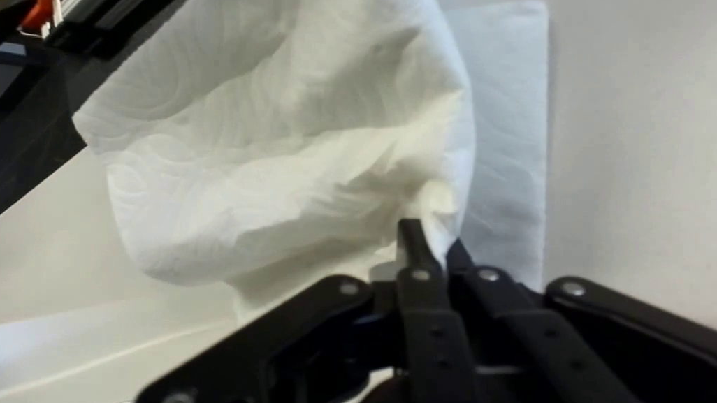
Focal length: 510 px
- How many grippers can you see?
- One
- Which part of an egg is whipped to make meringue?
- The egg white
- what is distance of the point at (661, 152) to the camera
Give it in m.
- The depth is 0.15m.
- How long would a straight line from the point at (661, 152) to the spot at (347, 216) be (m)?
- About 0.09m.
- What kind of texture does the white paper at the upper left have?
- It has an embossed pattern of swirling, curved lines.
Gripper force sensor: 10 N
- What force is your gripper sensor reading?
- The gripper force sensor reads 10 N.
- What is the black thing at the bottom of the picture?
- It is the gripper you are using, with its black jaws and linkages.
